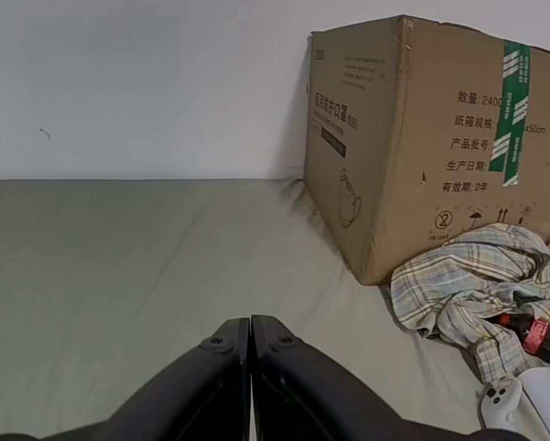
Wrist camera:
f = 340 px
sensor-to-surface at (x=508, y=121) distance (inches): 21.2
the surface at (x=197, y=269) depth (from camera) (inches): 26.6
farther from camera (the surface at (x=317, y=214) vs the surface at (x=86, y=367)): surface at (x=317, y=214)
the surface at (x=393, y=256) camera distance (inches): 25.1
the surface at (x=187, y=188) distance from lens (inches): 41.4
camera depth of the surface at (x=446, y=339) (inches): 20.0
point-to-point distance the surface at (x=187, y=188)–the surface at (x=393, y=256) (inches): 26.5
